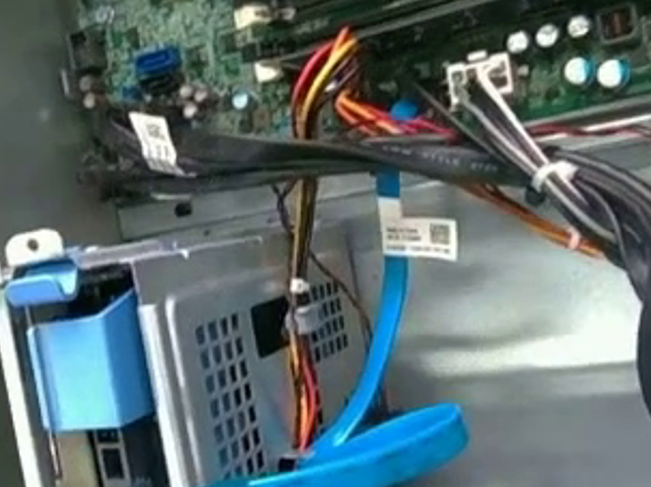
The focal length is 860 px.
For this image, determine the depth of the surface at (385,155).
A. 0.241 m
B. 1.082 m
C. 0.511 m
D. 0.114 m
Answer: A
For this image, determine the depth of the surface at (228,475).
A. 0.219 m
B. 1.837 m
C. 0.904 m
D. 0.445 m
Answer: A
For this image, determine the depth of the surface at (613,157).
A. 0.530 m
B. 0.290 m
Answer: B
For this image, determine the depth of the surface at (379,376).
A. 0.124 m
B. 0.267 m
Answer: B
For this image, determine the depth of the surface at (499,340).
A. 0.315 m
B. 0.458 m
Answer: A
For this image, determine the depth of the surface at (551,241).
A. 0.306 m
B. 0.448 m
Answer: A
